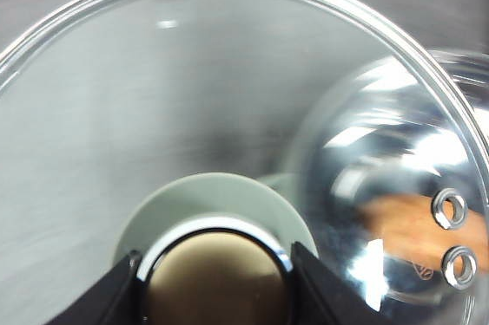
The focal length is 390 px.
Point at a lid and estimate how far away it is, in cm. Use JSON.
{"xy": [171, 75], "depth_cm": 45.0}
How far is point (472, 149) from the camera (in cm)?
17.5
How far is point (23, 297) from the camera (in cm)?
39.8
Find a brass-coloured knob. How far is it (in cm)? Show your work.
Position in the image: (217, 305)
Endpoints: (144, 300), (290, 300)
Apparent span = 290 - 144 = 146 px
True span ≈ 3.5 cm
Depth = focal length * true span / apparent span = 390 * 3.5 / 146 = 9.3 cm
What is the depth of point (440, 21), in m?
0.454
